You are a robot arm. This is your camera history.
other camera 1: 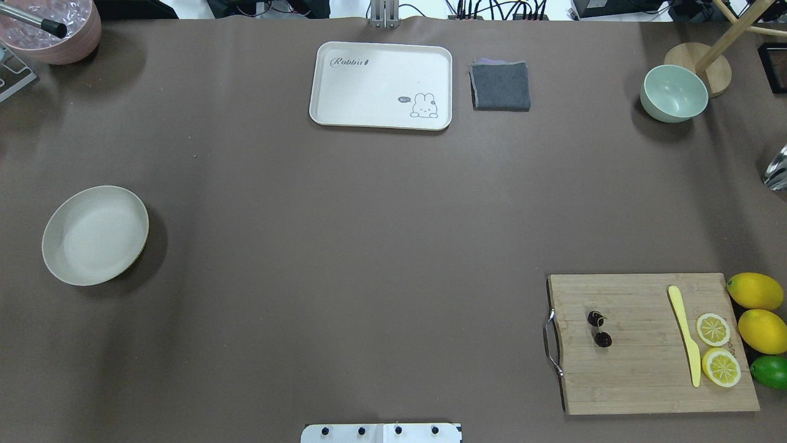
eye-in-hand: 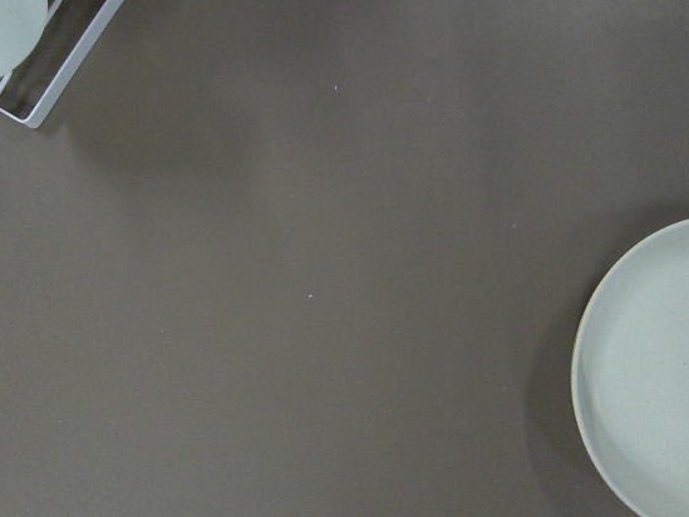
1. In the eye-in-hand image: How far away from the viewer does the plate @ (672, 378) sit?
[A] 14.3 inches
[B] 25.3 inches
A
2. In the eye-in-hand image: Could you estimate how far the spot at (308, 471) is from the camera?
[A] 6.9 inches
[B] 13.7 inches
B
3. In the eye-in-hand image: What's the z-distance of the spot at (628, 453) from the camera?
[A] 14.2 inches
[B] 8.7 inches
A
